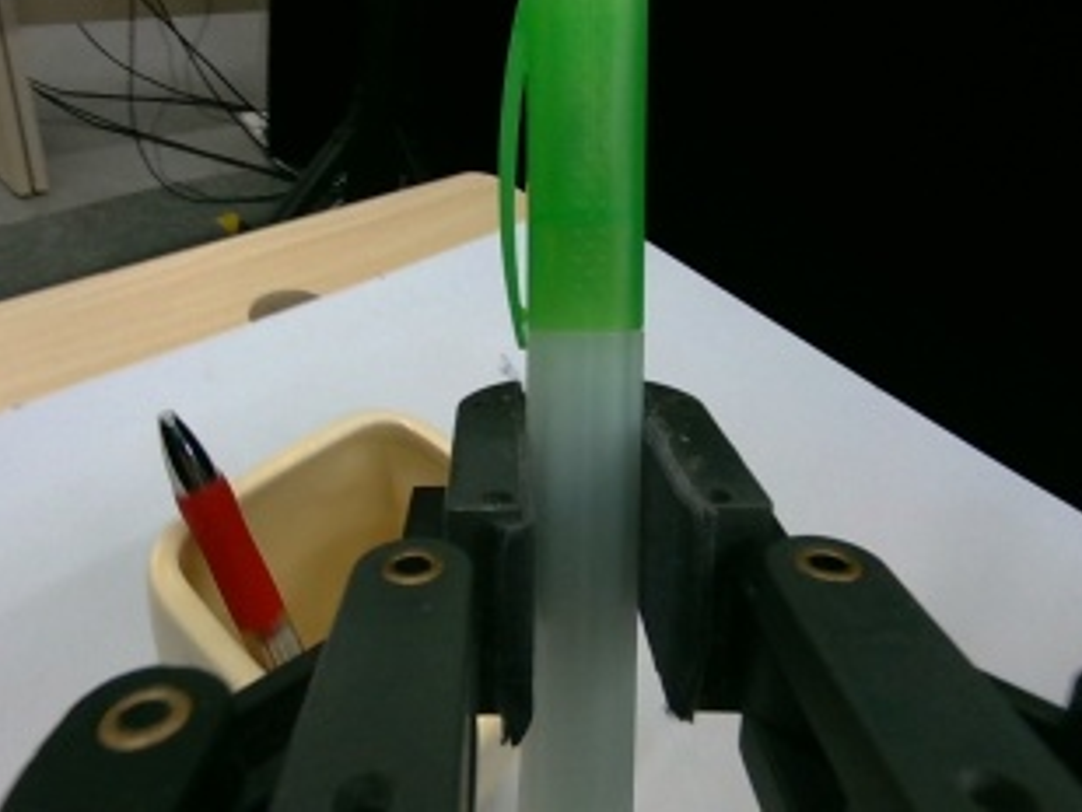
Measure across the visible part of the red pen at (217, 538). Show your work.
True span ≈ 1.1 cm
Edges: (196, 549), (247, 525)
Span in the image = √((247 - 196)² + (549 - 525)²) = 56 px
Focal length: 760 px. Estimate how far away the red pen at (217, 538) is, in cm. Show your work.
Depth = focal length · true span / span in the image = 760 · 1.1 / 56 = 14.9 cm
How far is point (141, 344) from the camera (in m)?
0.394
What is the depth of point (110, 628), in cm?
26.2
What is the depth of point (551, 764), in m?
0.094
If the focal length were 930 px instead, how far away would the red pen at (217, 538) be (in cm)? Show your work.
Depth = focal length · true span / span in the image = 930 · 1.1 / 56 = 18.3 cm
